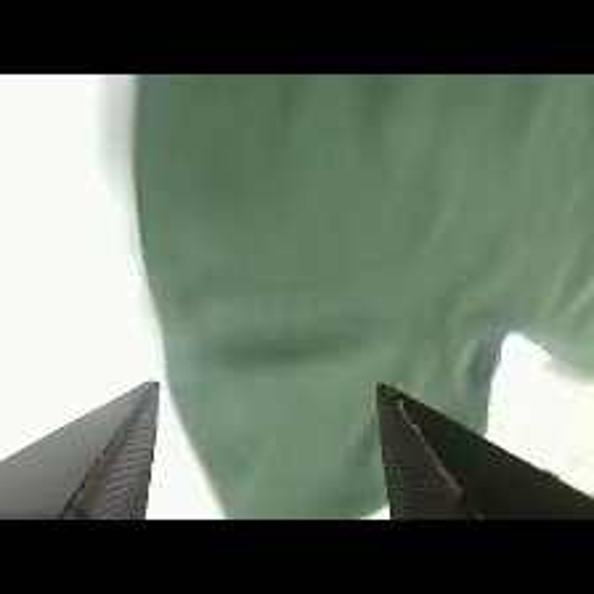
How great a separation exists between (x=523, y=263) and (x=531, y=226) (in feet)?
0.078

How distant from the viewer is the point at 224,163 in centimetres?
21.2

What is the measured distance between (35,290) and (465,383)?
0.270 metres

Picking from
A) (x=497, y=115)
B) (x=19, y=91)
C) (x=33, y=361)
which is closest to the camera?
(x=19, y=91)

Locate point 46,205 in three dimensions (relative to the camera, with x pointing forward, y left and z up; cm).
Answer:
(18.6, 6.7, 3.0)

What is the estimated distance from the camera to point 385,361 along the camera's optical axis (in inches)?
12.84

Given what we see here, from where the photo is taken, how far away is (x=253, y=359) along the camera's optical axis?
0.271m

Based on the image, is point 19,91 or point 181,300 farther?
point 181,300

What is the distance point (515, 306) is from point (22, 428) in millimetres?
272

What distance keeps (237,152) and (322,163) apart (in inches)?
1.51

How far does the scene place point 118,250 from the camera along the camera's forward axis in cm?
20.8

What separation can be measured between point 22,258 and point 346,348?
159 millimetres

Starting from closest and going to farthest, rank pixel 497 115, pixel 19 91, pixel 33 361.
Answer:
pixel 19 91 → pixel 33 361 → pixel 497 115

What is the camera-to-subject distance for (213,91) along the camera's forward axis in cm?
19.7

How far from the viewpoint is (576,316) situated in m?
0.417

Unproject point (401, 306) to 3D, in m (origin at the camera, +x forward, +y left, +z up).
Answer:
(0.309, -0.060, 0.001)

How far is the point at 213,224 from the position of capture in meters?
0.223

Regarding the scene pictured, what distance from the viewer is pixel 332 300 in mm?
279

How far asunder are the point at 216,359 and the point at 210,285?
0.121 feet

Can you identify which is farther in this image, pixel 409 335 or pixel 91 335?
pixel 409 335

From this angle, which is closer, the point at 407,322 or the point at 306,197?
the point at 306,197

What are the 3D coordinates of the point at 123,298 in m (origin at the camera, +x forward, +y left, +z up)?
(0.219, 0.053, 0.003)

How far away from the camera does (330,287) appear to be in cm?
27.4
